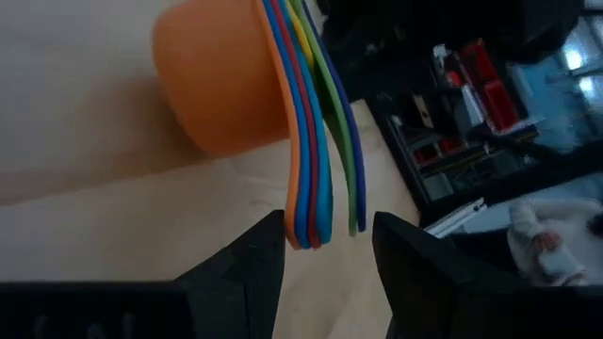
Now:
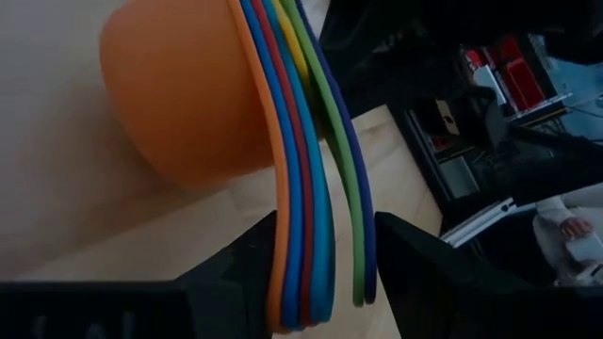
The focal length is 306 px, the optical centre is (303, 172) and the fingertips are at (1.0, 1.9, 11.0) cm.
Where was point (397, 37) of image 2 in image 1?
[379, 46]
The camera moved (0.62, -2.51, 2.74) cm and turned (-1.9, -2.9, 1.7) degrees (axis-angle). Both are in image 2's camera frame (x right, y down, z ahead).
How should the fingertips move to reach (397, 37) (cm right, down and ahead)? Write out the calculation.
Match in image 1: (379, 46)
Lens distortion: small
Corrected for the turn = (379, 46) rotated by (1.9, 2.9, -1.7) degrees = (393, 30)
Shift in y = 30 - 37 = -7 px, too small to triangulate
Depth ≈ 16.1 cm
Right of the camera = (x - centre x) × depth / focal length = (397 - 303) × 16.1 / 306 = 4.9 cm
Down from the camera = (y - centre y) × depth / focal length = (37 - 172) × 16.1 / 306 = -7.1 cm
Offset = (right, down, depth) - fingertips = (4.9, -7.1, 16.1) - (1.0, 1.9, 11.0) = (3.9, -9.0, 5.1) cm
Between the fingers? no
